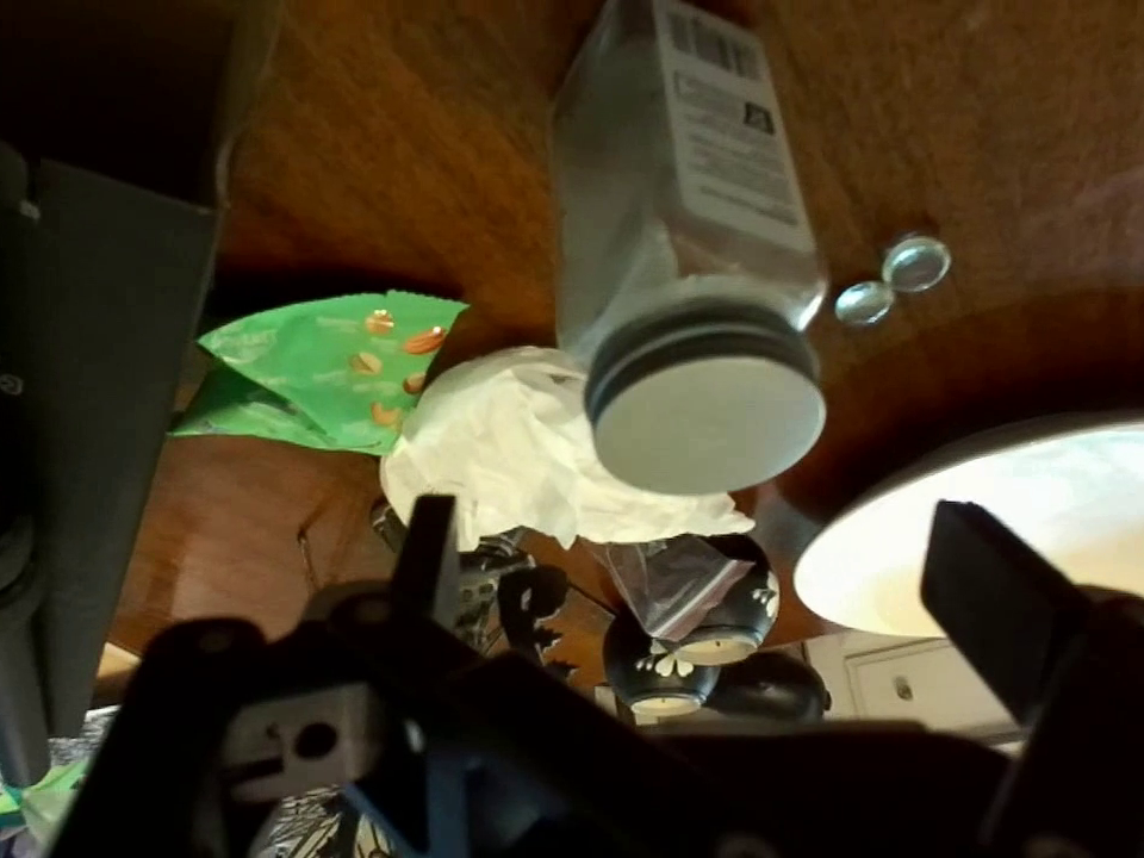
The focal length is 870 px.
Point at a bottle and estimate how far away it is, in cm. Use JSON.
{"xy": [625, 240], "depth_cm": 16.4}
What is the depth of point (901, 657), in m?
1.854
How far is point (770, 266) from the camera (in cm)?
16.0
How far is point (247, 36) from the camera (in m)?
0.183
